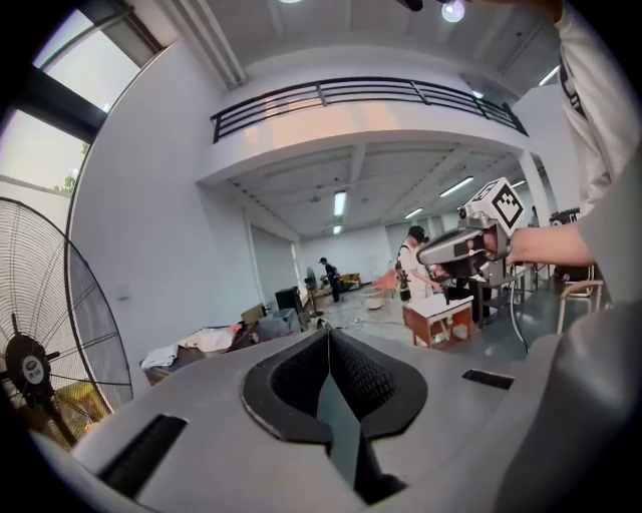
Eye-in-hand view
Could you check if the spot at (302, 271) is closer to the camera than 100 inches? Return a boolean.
false
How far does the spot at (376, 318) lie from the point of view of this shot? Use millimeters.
3105 millimeters
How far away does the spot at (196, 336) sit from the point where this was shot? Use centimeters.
73.2 centimeters
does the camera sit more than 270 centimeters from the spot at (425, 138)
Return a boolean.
false
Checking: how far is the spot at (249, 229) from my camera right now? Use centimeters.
253.2 centimeters
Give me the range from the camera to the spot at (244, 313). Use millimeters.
1927 millimeters
